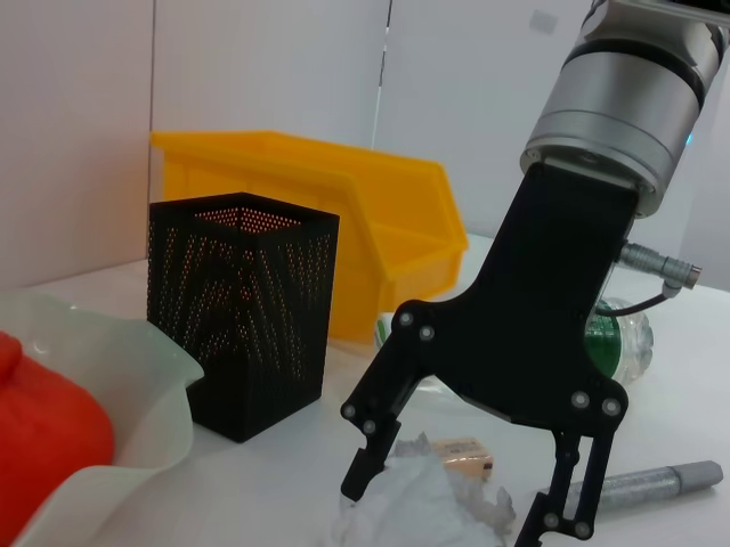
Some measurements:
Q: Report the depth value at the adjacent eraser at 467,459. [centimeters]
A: 34.1 centimeters
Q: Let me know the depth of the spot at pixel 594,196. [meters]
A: 0.214 meters
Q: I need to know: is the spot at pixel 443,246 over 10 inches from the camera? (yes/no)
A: yes
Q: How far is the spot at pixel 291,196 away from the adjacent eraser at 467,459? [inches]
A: 8.9 inches
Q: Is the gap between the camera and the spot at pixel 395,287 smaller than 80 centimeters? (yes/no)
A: yes
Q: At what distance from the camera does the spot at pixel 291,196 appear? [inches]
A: 19.1 inches
